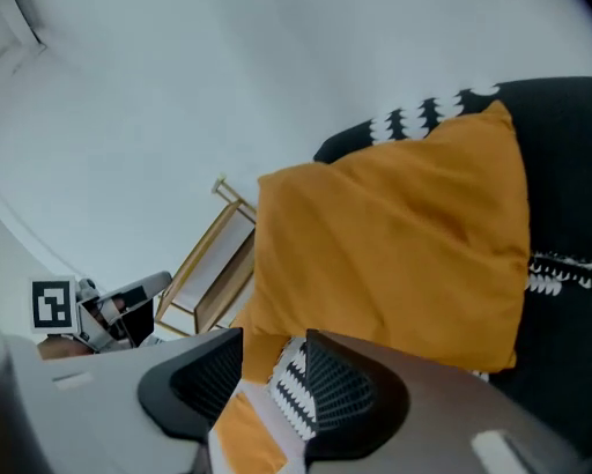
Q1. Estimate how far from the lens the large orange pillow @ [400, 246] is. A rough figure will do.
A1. It's 21 cm away.

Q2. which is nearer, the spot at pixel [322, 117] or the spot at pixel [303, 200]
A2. It's the spot at pixel [303, 200].

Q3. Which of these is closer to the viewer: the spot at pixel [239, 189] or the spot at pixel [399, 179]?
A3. The nearer one is the spot at pixel [399, 179].

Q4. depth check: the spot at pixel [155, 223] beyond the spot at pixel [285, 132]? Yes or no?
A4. Yes

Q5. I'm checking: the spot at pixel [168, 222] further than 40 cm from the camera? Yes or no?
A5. Yes

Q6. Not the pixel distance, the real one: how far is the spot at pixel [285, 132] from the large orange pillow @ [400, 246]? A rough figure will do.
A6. Somewhere around 47 cm.

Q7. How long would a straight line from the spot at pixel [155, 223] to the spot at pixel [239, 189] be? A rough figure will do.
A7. 50 cm

